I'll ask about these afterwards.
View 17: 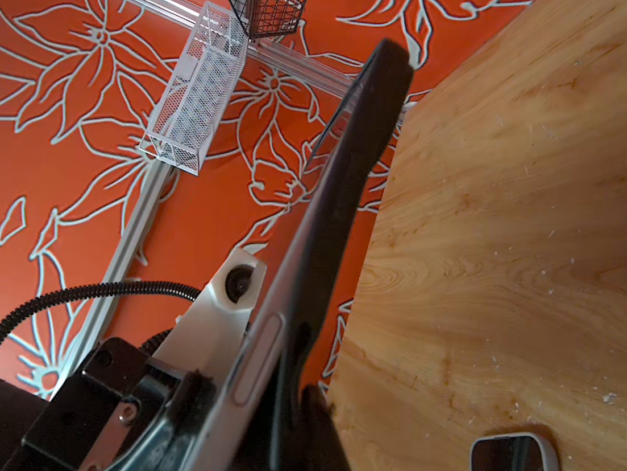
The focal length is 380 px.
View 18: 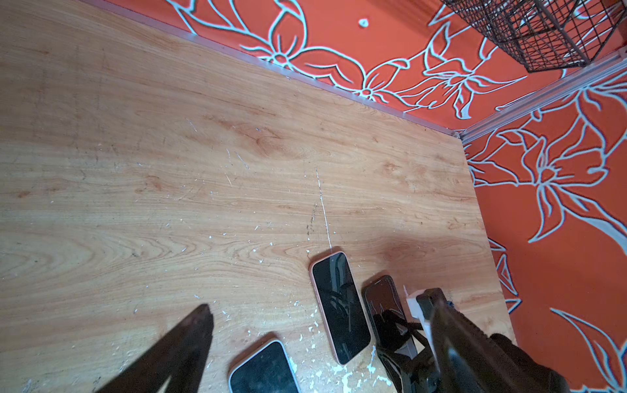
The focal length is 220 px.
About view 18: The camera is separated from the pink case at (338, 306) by 35.7 cm.
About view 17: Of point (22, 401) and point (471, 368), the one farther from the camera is point (471, 368).
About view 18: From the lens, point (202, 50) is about 38.1 cm away.
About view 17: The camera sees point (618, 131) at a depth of 30.1 cm.
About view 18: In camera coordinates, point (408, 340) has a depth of 40.4 cm.
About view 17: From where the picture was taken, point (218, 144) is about 75.3 cm away.
